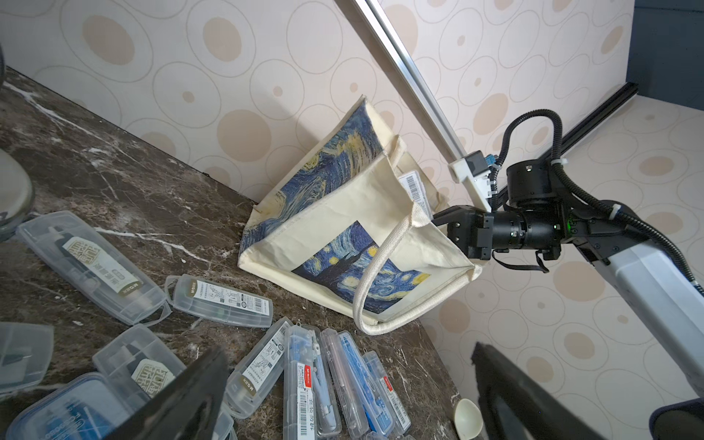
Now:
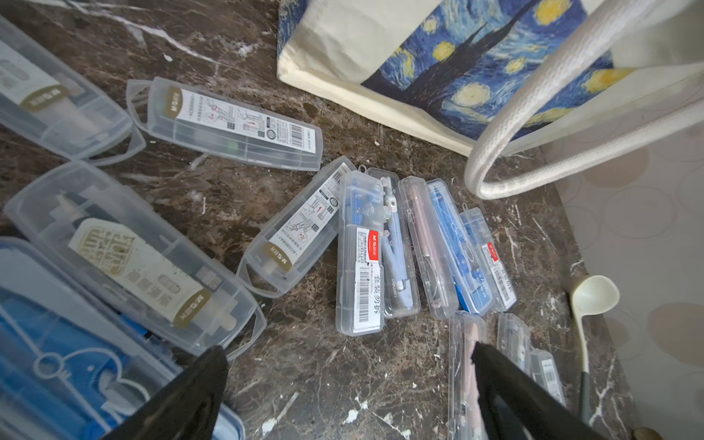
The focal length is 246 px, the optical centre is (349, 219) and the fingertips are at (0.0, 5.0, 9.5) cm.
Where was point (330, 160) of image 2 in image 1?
[276, 320]
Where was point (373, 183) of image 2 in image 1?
[305, 333]
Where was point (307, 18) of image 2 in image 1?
[268, 238]
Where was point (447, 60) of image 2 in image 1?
[336, 265]
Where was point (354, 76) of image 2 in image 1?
[288, 266]
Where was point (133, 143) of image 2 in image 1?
[164, 313]
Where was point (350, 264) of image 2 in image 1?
[293, 390]
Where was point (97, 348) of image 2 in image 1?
out of view
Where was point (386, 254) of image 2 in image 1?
[315, 385]
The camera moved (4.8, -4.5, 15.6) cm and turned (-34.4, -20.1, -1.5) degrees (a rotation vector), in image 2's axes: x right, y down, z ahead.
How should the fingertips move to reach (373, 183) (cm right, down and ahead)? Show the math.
In image 1: (305, 333)
Lens distortion: small
Without the rotation = (305, 333) rotated by (34.4, 20.1, 1.5) degrees = (394, 176)
Parallax in x = 394 − 373 = 21 px
Pixels from centre = 394 − 349 = 45 px
Depth = (focal length × move right − pixels from centre × move ahead) / parallax = (246 × 4.8 − 45 × 15.6) / 21 = (1180.8 − 702) / 21 = 478.8 / 21 = 22.8 cm
Right of the camera = (x − centre x) × depth / focal length = (373 − 349) × 22.8 / 246 = 2.2 cm
Down from the camera = (y − centre y) × depth / focal length = (183 − 219) × 22.8 / 246 = -3.3 cm
Offset = (right, down, depth) − fingertips = (2.2, -3.3, 22.8) − (0.0, 5.0, 9.5) = (2.2, -8.3, 13.3) cm
Is that point where the fingertips would close? no
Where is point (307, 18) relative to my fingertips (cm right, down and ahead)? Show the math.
In image 1: (268, 238)
Lens distortion: small, but non-square pixels can throw off triangulation
Depth ≈ 18.2 cm
Right of the camera ≈ -3.1 cm
Down from the camera ≈ -13.9 cm
Offset = (right, down, depth) − fingertips = (-3.1, -13.9, 18.2) − (0.0, 5.0, 9.5) = (-3.1, -18.9, 8.7) cm
Is that point where the fingertips would close? no
